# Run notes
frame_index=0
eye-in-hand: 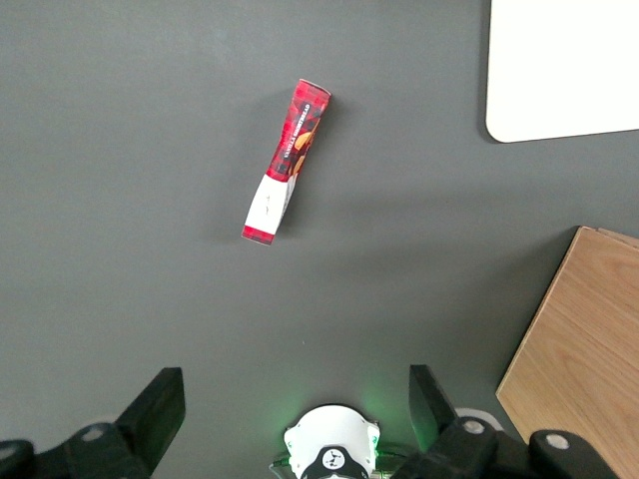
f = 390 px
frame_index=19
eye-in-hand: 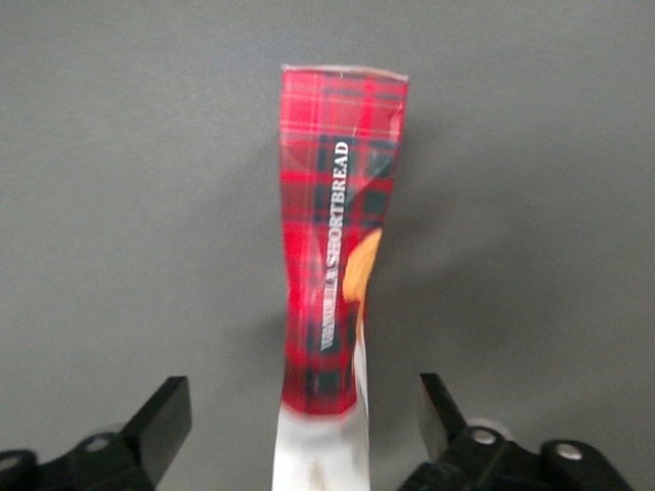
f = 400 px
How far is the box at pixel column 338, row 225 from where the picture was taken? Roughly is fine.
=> 134 mm.
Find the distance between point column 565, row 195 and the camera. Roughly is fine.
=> 228 mm.
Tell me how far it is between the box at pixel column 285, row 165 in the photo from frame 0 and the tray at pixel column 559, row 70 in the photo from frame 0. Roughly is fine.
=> 409 mm.
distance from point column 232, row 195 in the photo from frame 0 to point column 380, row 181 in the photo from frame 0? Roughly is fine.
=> 228 mm.
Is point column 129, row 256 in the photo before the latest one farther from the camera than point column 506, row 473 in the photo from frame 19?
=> Yep.
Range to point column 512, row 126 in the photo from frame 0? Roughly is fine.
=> 562 mm.
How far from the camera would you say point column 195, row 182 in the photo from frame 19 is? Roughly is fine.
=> 224 mm.
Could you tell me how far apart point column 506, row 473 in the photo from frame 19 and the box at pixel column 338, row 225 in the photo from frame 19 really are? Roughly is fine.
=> 83 mm.
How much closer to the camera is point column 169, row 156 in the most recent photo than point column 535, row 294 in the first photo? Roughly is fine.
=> 441 mm.
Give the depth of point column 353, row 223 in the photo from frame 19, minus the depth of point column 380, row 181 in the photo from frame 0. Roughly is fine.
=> -454 mm.
